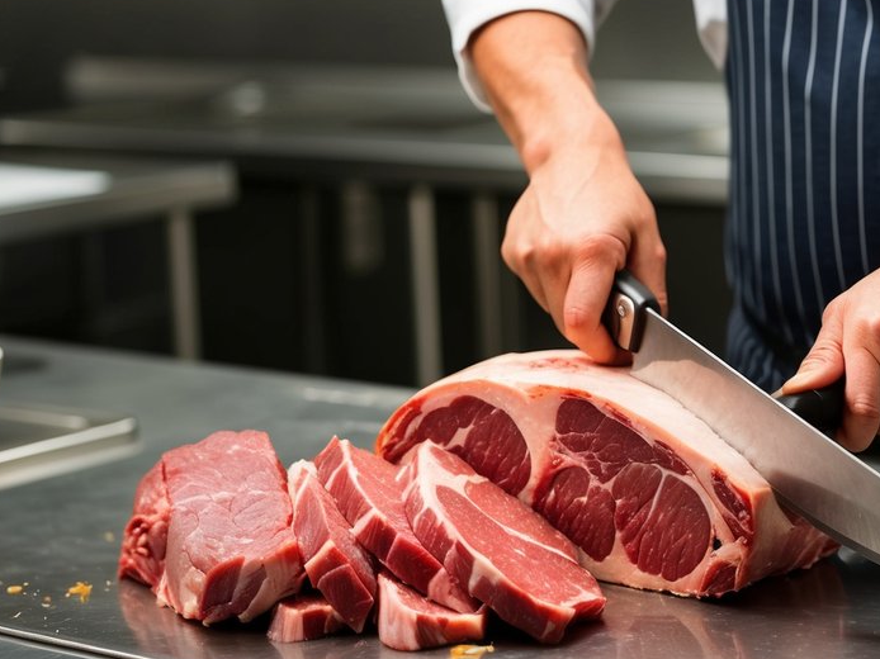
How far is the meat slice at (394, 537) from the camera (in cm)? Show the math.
Opposite edges: (336, 437), (438, 603)
Real span ~ 13.7 cm
Span in pixels = sqrt((438 - 336)**2 + (603 - 437)**2) = 195 px
Focal length ~ 1810 px
Distance from the camera = focal length * real span / span in pixels = 1810 * 13.7 / 195 = 127.2 cm
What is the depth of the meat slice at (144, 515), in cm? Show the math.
Opposite edges: (162, 458), (146, 587)
Real span ~ 9.6 cm
Span in pixels = sqrt((162 - 146)**2 + (587 - 458)**2) = 130 px
Distance from the camera = focal length * real span / span in pixels = 1810 * 9.6 / 130 = 133.7 cm
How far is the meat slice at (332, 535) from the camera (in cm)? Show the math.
Opposite edges: (288, 469), (372, 611)
Real span ~ 11.3 cm
Span in pixels = sqrt((372 - 288)**2 + (611 - 469)**2) = 165 px
Distance from the camera = focal length * real span / span in pixels = 1810 * 11.3 / 165 = 124.0 cm
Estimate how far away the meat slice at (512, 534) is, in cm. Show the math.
Opposite edges: (404, 454), (595, 618)
Real span ~ 17.6 cm
Span in pixels = sqrt((595 - 404)**2 + (618 - 454)**2) = 252 px
Distance from the camera = focal length * real span / span in pixels = 1810 * 17.6 / 252 = 126.4 cm
